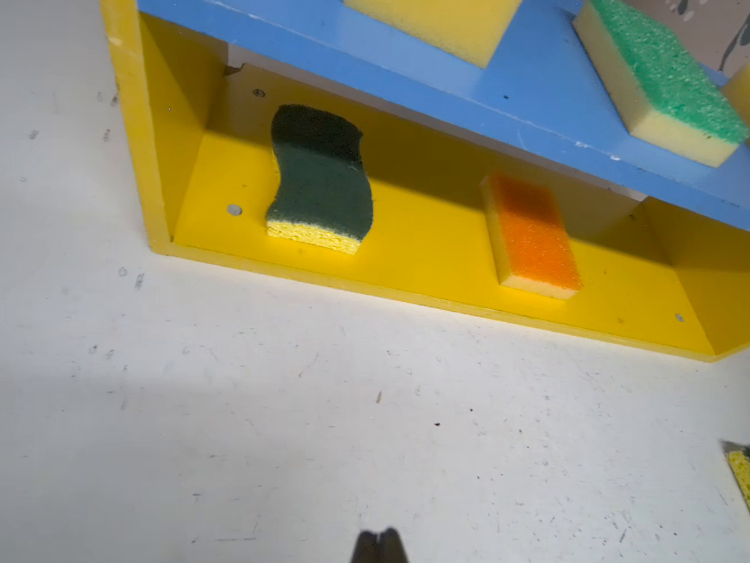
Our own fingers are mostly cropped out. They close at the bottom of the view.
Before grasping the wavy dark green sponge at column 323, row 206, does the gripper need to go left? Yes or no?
yes
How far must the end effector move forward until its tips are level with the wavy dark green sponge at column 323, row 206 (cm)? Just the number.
20.3
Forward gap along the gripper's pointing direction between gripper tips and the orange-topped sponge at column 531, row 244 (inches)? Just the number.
10.1
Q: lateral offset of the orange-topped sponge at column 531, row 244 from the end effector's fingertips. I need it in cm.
right by 13.5
